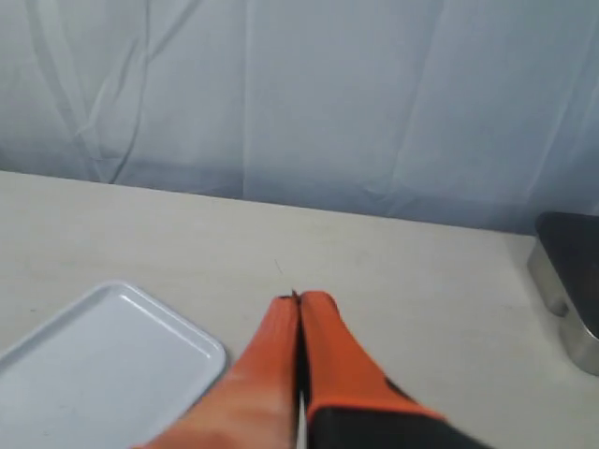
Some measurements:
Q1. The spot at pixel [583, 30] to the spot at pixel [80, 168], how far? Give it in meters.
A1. 0.785 meters

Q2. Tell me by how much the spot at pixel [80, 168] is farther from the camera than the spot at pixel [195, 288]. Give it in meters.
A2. 0.220 meters

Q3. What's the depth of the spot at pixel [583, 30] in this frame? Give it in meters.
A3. 0.583 meters

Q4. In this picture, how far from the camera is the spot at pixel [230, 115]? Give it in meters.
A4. 0.713 meters

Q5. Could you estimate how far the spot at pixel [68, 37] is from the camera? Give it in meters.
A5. 0.660 meters

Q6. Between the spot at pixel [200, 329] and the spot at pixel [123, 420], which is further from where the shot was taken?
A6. the spot at pixel [200, 329]

